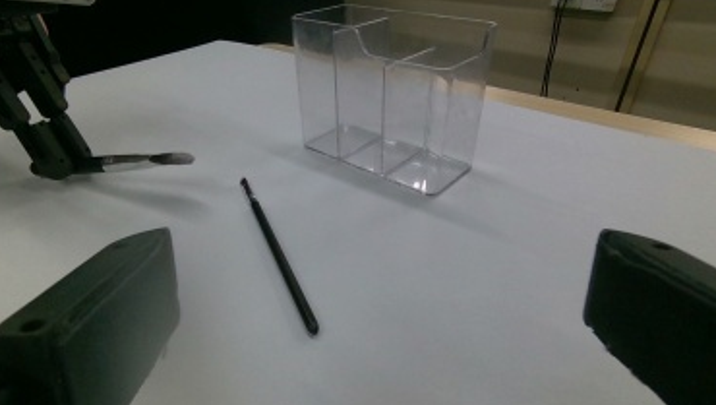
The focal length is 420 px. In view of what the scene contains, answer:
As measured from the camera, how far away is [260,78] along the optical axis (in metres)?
0.50

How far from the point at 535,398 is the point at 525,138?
0.24 metres

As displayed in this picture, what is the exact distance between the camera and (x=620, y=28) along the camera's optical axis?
1.25m

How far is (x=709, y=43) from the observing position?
1.16 meters

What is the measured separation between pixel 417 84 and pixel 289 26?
1.08m

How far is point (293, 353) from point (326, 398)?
2.6cm

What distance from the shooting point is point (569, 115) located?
1.484 feet

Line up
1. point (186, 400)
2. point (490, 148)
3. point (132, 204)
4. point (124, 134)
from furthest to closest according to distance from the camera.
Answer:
1. point (124, 134)
2. point (490, 148)
3. point (132, 204)
4. point (186, 400)

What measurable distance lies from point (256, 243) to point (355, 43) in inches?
5.39

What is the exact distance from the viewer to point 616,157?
1.071 ft

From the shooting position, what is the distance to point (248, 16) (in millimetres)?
1074

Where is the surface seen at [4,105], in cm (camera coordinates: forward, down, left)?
(26.0, -6.2, 22.6)

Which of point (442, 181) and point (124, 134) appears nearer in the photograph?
point (442, 181)

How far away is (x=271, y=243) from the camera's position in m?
0.24

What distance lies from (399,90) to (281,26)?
1044 millimetres

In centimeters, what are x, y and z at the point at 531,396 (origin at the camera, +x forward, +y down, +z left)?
(16.6, 7.6, -6.8)

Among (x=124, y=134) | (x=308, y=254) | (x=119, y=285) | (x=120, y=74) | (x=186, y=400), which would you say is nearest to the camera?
(x=119, y=285)

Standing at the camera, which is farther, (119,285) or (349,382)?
(349,382)

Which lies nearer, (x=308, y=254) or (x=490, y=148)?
(x=308, y=254)

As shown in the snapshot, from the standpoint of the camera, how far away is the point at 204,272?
225 mm

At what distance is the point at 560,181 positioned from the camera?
0.983 ft

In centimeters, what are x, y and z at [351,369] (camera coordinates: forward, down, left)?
(17.6, 7.0, 0.3)

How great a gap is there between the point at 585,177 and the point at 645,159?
60mm
